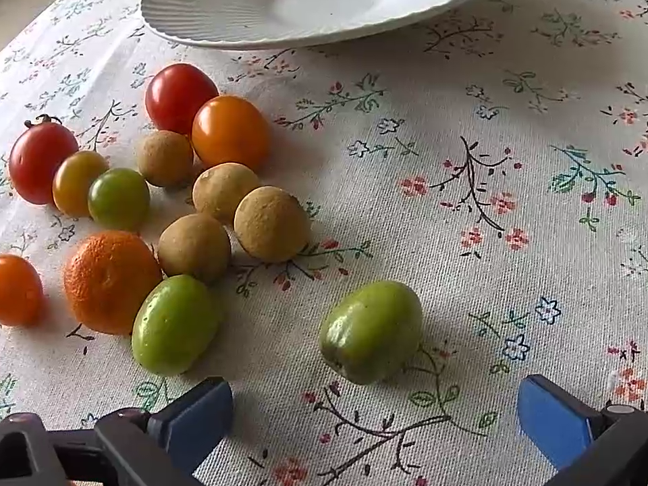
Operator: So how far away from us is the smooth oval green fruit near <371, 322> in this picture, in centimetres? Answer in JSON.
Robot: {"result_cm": 14.2}
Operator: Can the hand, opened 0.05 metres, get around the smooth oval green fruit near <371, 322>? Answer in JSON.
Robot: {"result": true}
